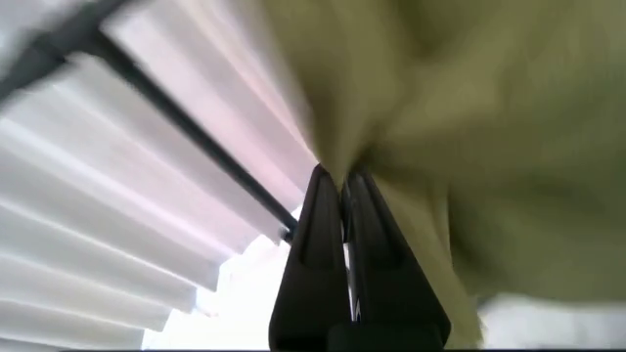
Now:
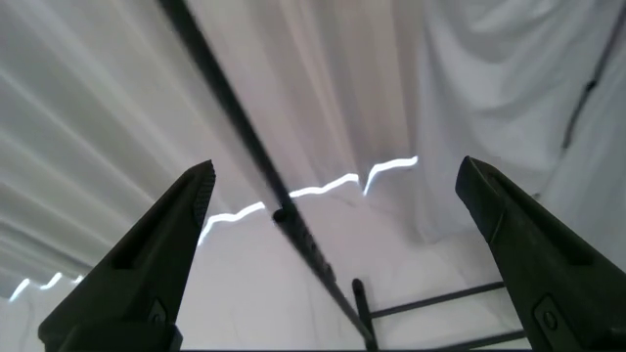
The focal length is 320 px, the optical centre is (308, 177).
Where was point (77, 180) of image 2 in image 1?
[82, 274]
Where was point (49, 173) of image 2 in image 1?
[53, 276]
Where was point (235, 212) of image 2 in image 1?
[241, 253]
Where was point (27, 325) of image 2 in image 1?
out of view
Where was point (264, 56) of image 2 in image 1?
[222, 103]
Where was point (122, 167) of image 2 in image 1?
[122, 247]
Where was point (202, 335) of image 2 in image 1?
out of view
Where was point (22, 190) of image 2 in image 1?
[31, 302]
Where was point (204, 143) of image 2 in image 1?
[192, 198]
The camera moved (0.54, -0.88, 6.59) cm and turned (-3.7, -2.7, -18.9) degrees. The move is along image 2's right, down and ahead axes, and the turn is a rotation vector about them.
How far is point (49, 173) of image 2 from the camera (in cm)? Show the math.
In image 1: (53, 276)
Lens distortion: small
With the camera's turn undone = (53, 276) rotated by (3.7, 2.7, 18.9) degrees = (65, 170)
Parallax in x = 65 - 49 = 16 px
Pixels from centre = 65 - 308 = -243 px
Depth = (focal length * move right - pixels from centre * move ahead) / parallax = (320 * 0.54 - (-243) * 6.59) / 16 = (172.8 - (-1601.37)) / 16 = 1774.17 / 16 = 110.9 cm
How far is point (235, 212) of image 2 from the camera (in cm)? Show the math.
In image 1: (241, 253)
Lens distortion: small
With the camera's turn undone = (241, 253) rotated by (3.7, 2.7, 18.9) degrees = (240, 208)
Parallax in x = 240 - 235 = 5 px, too small to triangulate
Depth ≈ 149.8 cm
